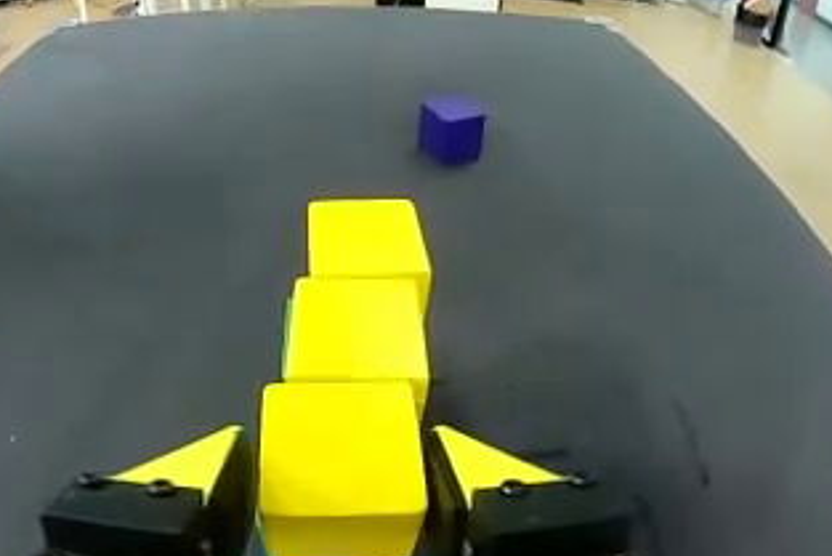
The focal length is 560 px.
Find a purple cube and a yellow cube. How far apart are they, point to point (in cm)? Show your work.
Purple cube: at (450, 123), depth ≈ 32.7 cm
Yellow cube: at (344, 501), depth ≈ 8.7 cm
Difference across the image ≈ 12.4 cm
Depth difference = 32.7 − 8.7 = 24.0 cm
Total distance = √(difference across the image² + depth difference²) = √(12.4² + 24.0²) = 27.0 cm
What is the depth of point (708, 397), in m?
0.20
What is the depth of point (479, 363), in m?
0.22
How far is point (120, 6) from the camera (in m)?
3.15
